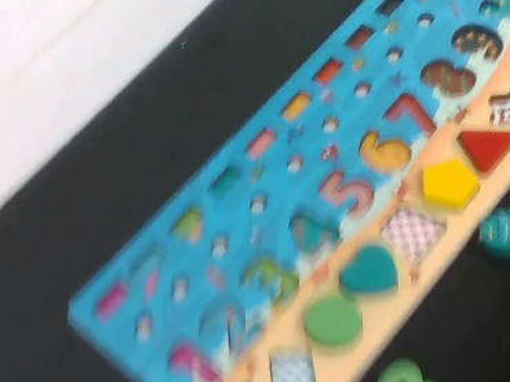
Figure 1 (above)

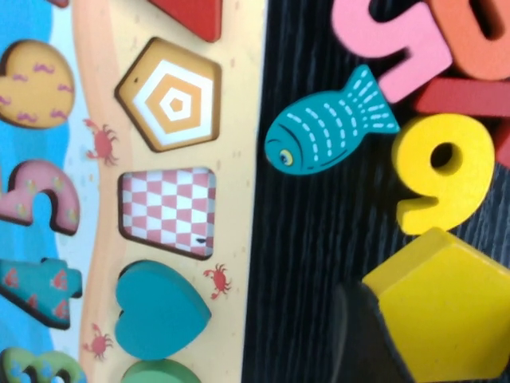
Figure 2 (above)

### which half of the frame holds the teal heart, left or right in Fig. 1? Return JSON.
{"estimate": "right"}

